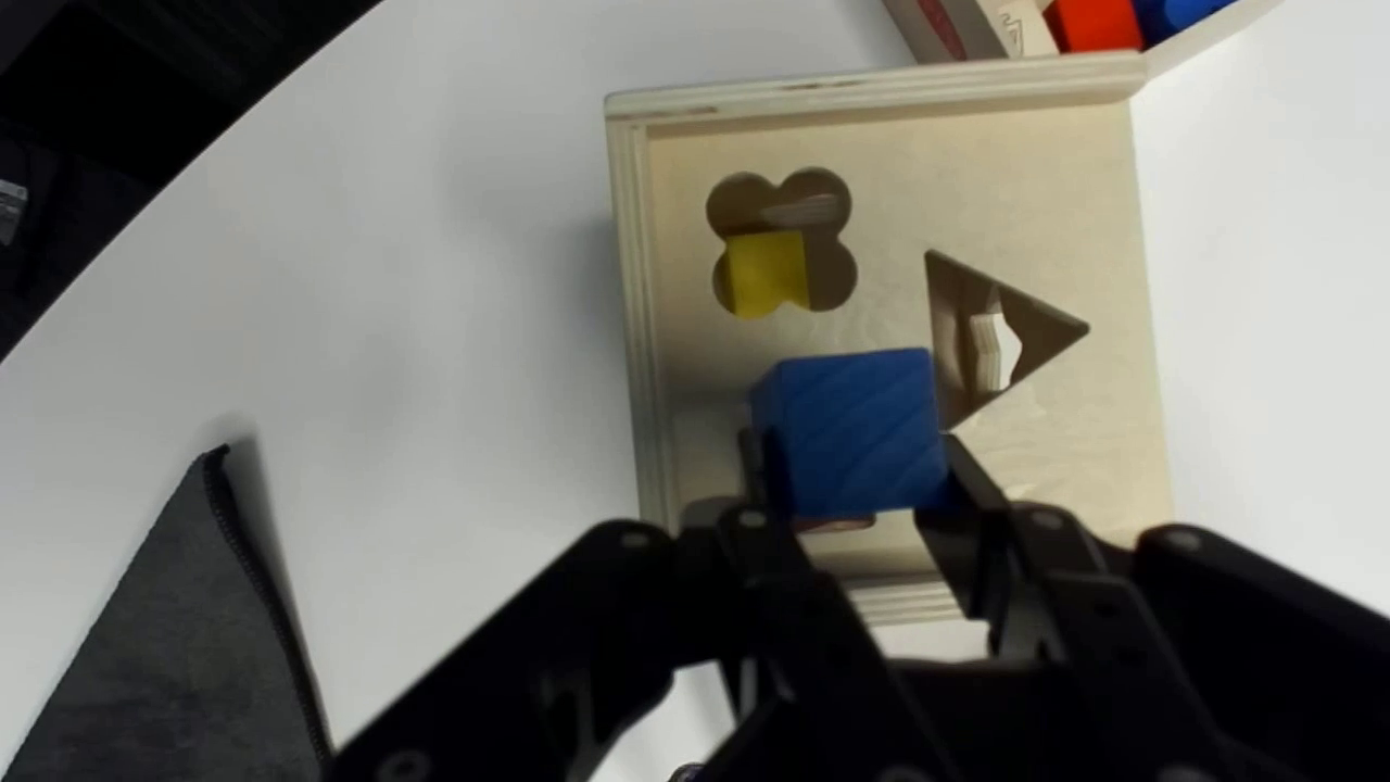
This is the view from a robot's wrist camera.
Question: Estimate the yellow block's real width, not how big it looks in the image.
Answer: 0.8 inches.

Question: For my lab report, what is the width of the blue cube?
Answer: 1.3 inches.

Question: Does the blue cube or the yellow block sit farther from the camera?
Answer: The yellow block.

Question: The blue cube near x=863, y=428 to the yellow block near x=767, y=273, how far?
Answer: 2.8 inches.

